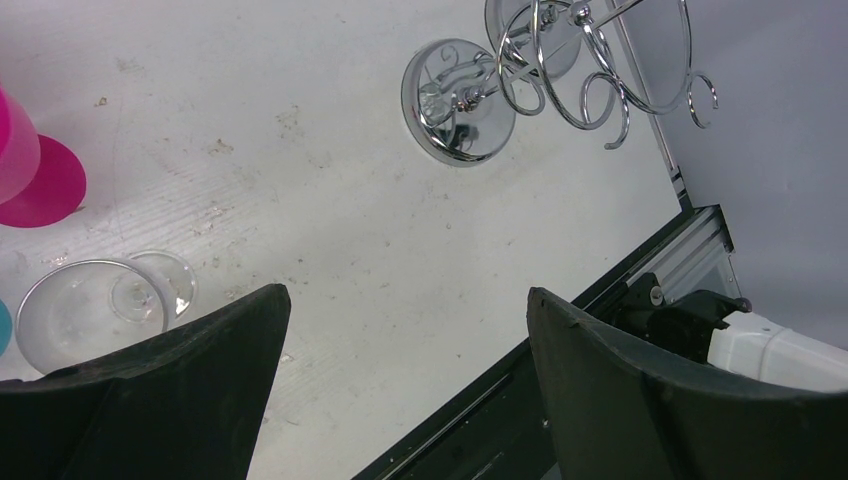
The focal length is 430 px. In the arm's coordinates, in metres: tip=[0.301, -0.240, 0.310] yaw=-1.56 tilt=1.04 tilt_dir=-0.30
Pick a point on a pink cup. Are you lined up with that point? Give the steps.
Pink cup: pixel (27, 170)
Going straight down, the gripper lands at: (273, 282)
Gap right in the picture ≈ -0.154 m
Gap up in the picture ≈ 0.063 m
Picture right, in the arm's axes = (cos(yaw), sin(yaw)) = (cos(-1.56), sin(-1.56)) = (0.011, -1.000)
Picture up, in the arm's axes = (-sin(yaw), cos(yaw)) = (1.000, 0.011)
Move = gap right * picture right + gap up * picture up = -0.154 * (0.011, -1.000) + 0.063 * (1.000, 0.011) = (0.061, 0.155) m
Target = tip + move = (0.301, -0.240) + (0.061, 0.155) = (0.362, -0.085) m
Length of the move = sqrt(0.061^2 + 0.155^2) = 0.167 m
Lined up (within 0.02 m)? 0.167 >= 0.02, so no
